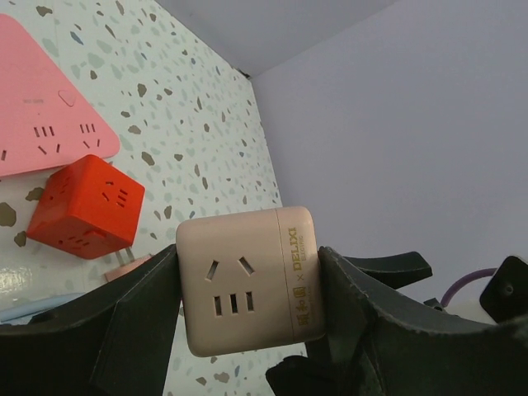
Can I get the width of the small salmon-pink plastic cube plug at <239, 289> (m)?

0.055

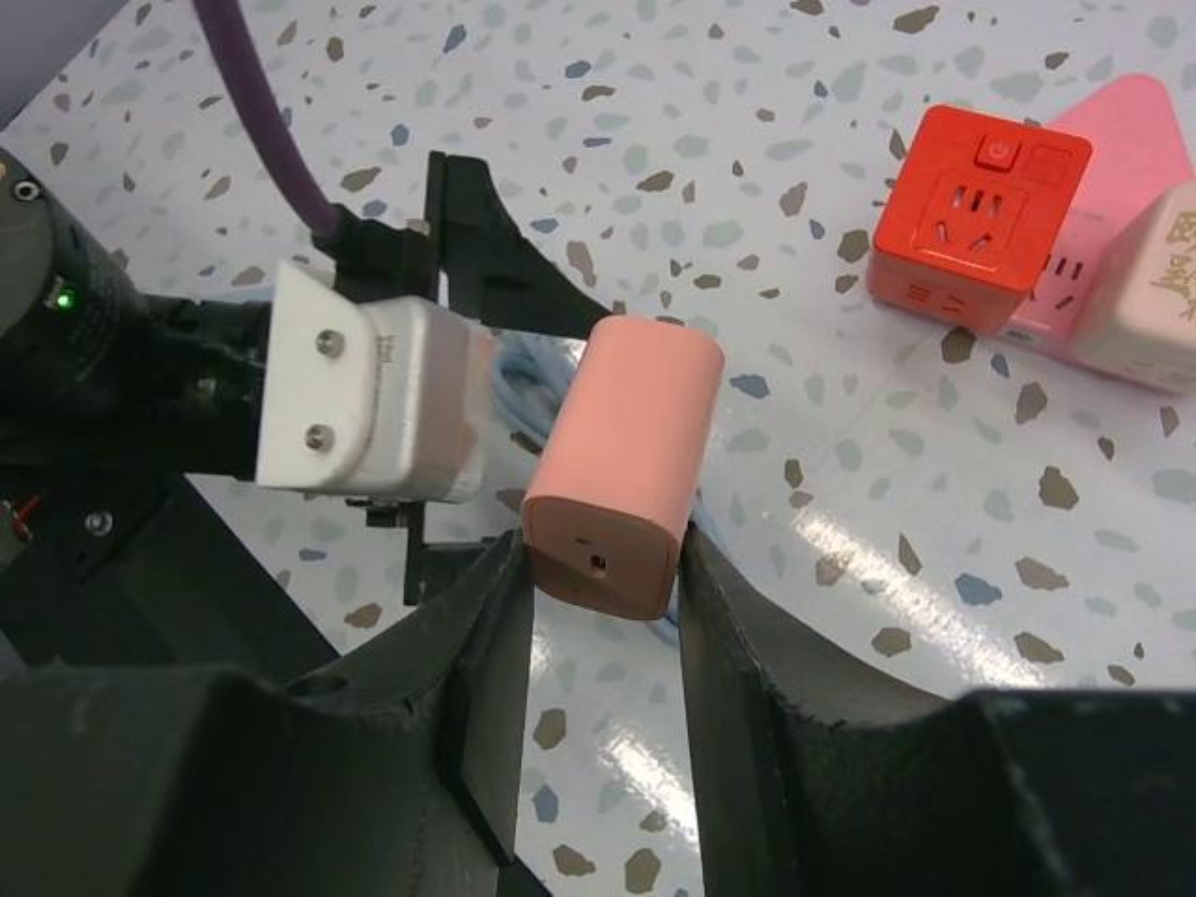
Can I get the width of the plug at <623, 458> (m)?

0.026

